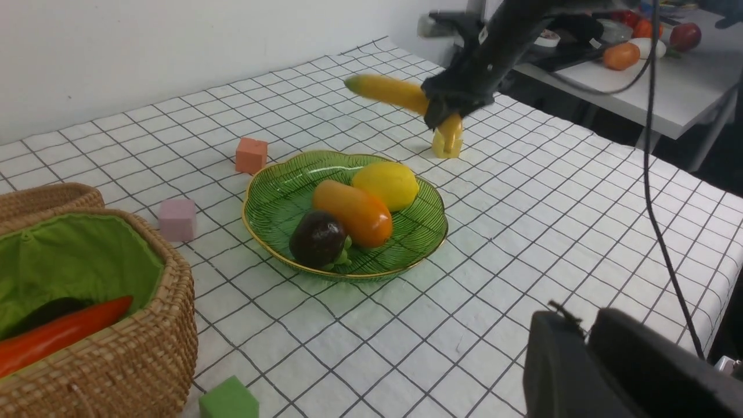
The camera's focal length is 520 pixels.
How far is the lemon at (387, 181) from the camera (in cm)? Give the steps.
True size ≈ 7.7 cm
Edge pixels: (365, 166), (414, 199)
Apparent size = √((414 - 365)² + (199 - 166)²) = 59 px
Depth = focal length · true size / apparent size = 520 · 7.7 / 59 = 67.9 cm
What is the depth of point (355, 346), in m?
0.534
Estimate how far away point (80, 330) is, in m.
0.424
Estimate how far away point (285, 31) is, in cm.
102.6
